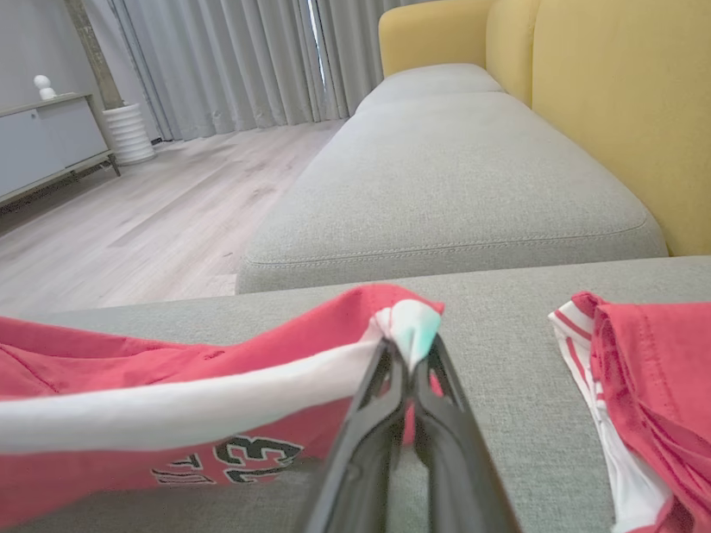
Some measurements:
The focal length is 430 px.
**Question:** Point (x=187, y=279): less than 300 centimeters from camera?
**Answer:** Yes.

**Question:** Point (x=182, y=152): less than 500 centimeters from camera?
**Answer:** Yes.

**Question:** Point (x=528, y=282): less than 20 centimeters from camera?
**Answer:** No.

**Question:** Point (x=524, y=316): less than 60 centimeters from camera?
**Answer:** Yes.

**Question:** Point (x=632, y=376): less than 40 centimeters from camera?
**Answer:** Yes.

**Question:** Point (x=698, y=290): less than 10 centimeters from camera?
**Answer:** No.

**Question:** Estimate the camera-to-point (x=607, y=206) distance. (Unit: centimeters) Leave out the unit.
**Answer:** 50.0

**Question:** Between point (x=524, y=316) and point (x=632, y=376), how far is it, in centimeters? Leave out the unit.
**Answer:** 12.1

